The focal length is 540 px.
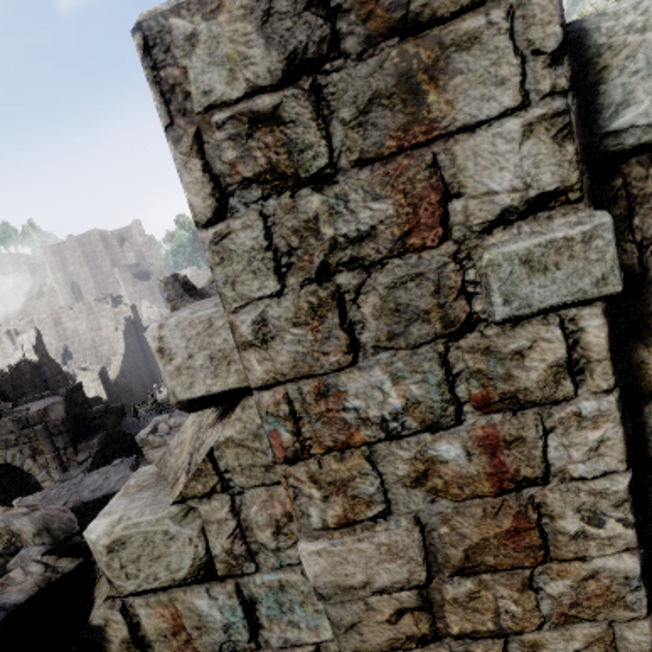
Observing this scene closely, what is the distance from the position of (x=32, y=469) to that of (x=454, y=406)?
18.4m

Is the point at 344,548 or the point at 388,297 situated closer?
the point at 388,297

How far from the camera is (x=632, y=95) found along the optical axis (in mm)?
2210

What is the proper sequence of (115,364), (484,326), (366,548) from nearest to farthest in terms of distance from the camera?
(484,326) < (366,548) < (115,364)

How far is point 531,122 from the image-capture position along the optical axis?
6.34 feet

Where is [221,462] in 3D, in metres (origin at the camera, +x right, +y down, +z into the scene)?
(-0.51, 0.67, 2.52)

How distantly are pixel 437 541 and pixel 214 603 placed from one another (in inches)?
50.8

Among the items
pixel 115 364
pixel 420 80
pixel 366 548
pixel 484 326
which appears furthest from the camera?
pixel 115 364

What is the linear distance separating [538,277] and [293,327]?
2.80ft

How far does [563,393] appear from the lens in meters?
2.08

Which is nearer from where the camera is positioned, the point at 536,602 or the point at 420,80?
the point at 420,80

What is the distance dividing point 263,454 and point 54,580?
1619 millimetres

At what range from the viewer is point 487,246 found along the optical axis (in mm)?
1988

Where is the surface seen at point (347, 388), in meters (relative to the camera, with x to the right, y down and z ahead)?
(0.08, 0.25, 2.09)

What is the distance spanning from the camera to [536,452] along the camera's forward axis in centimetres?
211

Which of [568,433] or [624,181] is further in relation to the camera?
[624,181]

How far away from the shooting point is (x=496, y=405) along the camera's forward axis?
2.09 m

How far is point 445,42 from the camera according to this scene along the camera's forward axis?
1901 millimetres

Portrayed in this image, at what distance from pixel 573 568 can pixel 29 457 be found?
18.5m

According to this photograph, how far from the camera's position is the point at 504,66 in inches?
75.2

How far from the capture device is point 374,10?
74.3 inches

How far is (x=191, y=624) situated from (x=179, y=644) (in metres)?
0.16

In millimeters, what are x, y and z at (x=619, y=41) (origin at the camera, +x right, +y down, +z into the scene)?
(987, -951, 2176)
